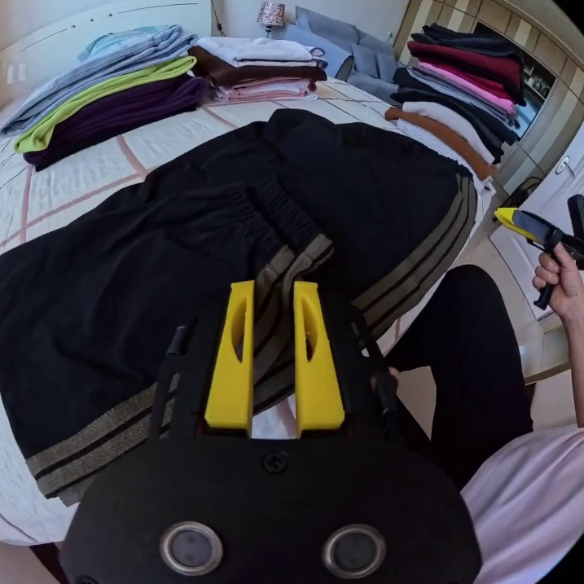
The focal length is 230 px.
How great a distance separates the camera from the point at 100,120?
0.306 m

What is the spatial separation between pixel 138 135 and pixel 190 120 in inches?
5.11

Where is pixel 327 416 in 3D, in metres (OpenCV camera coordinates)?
(0.012, 0.039, 0.066)

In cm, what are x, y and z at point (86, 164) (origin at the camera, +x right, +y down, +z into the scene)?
(-40.1, -25.6, 29.1)

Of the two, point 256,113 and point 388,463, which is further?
point 256,113

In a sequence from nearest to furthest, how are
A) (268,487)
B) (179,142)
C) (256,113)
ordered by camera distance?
(268,487) < (179,142) < (256,113)

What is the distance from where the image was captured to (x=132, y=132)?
0.367 meters

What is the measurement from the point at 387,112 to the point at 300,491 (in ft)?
3.510

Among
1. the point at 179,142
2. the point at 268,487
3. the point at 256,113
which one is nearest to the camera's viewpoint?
the point at 268,487

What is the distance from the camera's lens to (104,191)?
0.874 feet

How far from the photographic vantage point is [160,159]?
12.87 inches

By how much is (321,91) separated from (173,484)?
1.151 meters

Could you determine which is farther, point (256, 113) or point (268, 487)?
point (256, 113)

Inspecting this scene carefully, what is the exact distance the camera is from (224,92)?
0.490 meters

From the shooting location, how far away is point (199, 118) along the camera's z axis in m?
0.435

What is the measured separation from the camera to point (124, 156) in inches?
12.48

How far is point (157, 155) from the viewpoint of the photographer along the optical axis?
331mm

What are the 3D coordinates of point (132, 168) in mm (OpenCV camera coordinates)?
(-276, -219, 304)

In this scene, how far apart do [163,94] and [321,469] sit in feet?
2.283

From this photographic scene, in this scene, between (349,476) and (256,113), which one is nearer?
(349,476)

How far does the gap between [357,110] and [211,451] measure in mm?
1023

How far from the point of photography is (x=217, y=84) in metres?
0.438

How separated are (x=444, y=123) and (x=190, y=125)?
83.2cm
